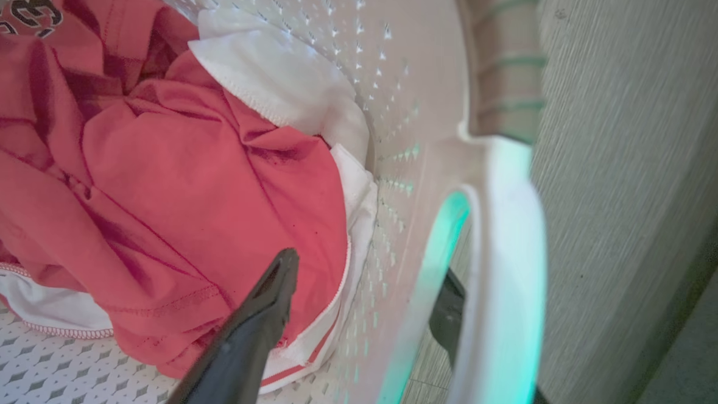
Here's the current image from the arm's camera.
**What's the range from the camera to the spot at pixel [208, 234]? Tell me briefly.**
Looks like 16.0 cm.

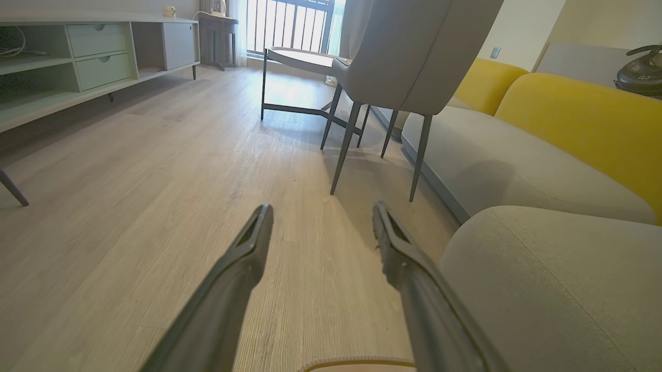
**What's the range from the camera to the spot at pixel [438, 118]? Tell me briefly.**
Looks like 135.4 cm.

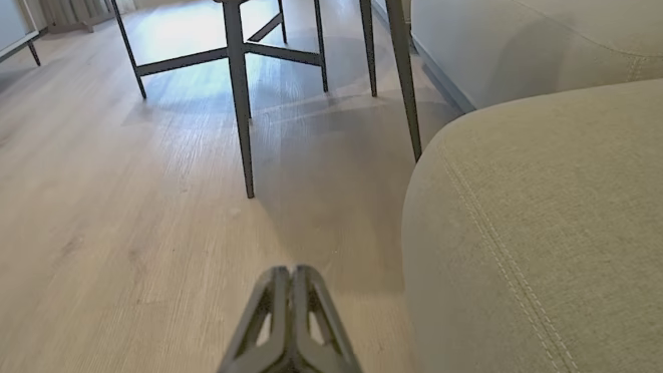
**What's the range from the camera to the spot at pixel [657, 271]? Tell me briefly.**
Looks like 28.7 cm.

